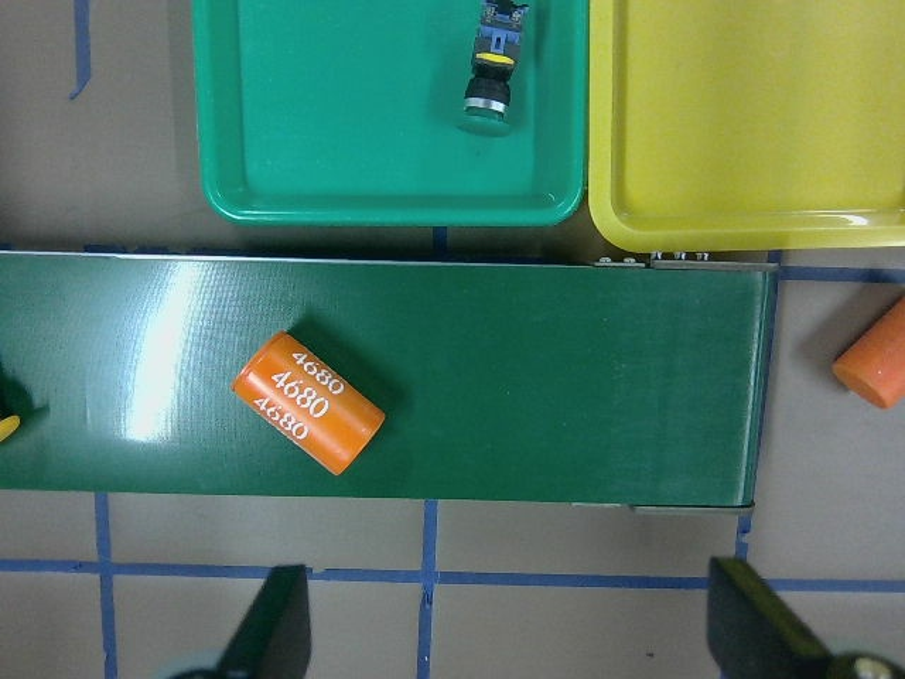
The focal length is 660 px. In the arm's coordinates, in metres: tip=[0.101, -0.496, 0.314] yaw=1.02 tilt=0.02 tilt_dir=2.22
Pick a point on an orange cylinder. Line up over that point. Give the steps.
Orange cylinder: at (290, 388)
Going straight down, the gripper lands at: (473, 395)
Gap right in the picture ≈ -0.108 m
Gap up in the picture ≈ 0.010 m
Picture right, in the arm's axes = (cos(yaw), sin(yaw)) = (cos(1.02), sin(1.02)) = (0.523, 0.852)
Picture up, in the arm's axes = (-sin(yaw), cos(yaw)) = (-0.852, 0.523)
Move = gap right × picture right + gap up × picture up = -0.108 × (0.523, 0.852) + 0.010 × (-0.852, 0.523) = (-0.065, -0.087) m
New position = tip + move = (0.101, -0.496) + (-0.065, -0.087) = (0.036, -0.583) m
Distance to move = √((-0.065)² + (-0.087)²) = 0.109 m
Lined up before moving (within 0.02 m)? 0.109 ≥ 0.02, so no
